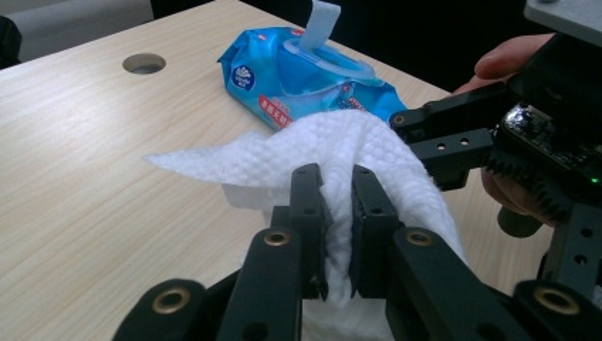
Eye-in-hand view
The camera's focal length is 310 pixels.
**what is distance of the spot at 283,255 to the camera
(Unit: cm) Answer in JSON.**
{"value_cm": 6.3}

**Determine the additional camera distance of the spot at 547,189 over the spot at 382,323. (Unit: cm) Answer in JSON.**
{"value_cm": 3.1}

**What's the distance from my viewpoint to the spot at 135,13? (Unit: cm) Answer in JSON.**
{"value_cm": 154.3}

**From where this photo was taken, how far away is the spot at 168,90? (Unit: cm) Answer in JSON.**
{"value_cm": 35.6}

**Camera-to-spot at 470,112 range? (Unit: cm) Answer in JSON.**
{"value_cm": 14.7}

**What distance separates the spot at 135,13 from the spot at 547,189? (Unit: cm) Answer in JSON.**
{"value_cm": 188.1}

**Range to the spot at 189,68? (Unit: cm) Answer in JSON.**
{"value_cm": 38.8}

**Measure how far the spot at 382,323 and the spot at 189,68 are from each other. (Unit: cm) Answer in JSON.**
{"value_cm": 38.2}

